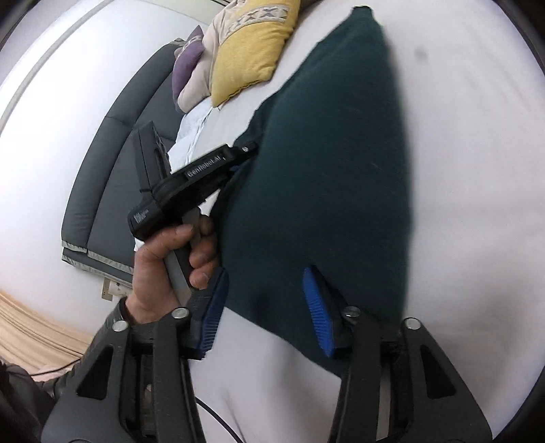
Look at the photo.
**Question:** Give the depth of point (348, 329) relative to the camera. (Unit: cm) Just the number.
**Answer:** 6.8

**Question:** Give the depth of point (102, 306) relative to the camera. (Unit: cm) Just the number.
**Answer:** 132.5

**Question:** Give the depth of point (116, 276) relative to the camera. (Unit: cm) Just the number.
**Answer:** 130.7

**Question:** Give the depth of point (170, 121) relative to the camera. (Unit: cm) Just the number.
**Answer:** 149.9

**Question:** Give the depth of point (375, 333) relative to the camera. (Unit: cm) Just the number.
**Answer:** 6.1

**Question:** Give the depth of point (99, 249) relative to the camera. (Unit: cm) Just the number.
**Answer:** 123.0

